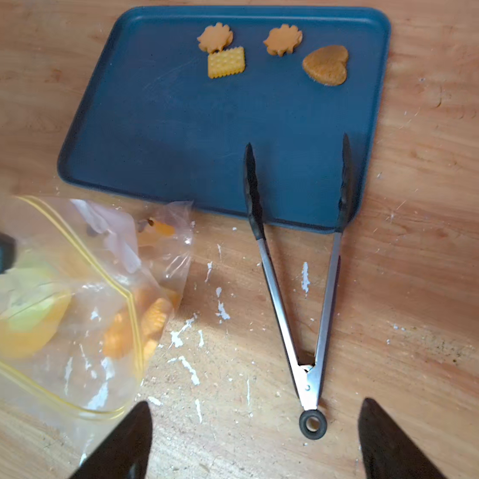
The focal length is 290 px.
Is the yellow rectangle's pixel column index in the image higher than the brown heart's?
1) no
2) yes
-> 1
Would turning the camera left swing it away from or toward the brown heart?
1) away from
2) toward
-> 1
